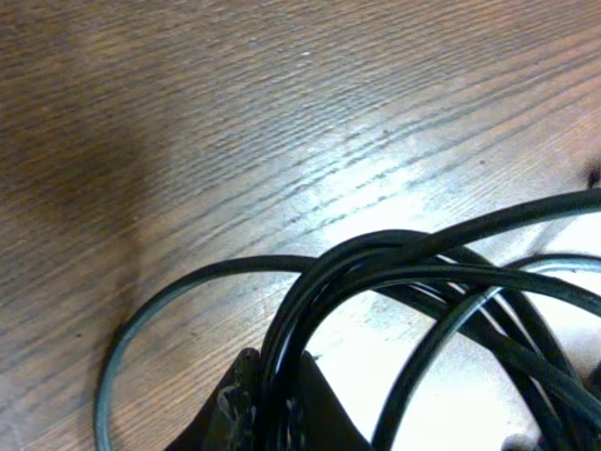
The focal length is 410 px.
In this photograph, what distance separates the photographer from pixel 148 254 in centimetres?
11.0

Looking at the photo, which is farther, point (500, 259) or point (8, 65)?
point (500, 259)

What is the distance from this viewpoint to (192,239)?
0.116 meters

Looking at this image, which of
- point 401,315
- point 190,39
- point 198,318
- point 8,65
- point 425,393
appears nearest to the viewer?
point 8,65

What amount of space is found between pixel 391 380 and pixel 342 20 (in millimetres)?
161

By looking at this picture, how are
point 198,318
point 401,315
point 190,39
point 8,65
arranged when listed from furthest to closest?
point 401,315 > point 198,318 > point 190,39 > point 8,65

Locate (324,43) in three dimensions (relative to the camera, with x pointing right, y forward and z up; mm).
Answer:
(7, 125, 56)

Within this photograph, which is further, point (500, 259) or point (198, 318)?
point (500, 259)

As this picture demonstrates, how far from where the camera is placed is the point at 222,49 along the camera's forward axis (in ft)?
0.349

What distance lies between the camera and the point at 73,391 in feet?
0.351

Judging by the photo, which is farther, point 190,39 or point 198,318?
point 198,318

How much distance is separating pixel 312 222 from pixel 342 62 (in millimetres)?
53

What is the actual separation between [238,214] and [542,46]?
0.573 ft

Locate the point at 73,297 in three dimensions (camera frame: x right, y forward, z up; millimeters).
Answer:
(-58, 101, -18)

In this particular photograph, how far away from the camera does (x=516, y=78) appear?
192 millimetres

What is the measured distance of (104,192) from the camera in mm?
98

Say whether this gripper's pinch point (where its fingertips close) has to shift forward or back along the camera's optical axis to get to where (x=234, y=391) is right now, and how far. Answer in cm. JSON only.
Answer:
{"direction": "back", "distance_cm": 2.5}

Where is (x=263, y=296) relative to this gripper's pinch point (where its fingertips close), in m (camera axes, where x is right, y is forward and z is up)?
(-0.008, 0.043, 0.010)

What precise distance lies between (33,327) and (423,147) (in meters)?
0.146

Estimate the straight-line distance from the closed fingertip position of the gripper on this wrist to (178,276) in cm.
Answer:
4.2

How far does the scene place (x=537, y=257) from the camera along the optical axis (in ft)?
0.884

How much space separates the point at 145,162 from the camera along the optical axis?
10.2 centimetres

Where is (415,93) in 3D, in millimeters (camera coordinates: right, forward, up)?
(43, 154, 50)

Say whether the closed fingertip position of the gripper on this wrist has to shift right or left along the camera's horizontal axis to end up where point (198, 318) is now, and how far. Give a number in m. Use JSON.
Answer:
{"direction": "left", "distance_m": 0.027}

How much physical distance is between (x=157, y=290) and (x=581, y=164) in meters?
0.270

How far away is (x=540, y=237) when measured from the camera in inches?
10.47

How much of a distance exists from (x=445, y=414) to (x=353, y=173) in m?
0.186
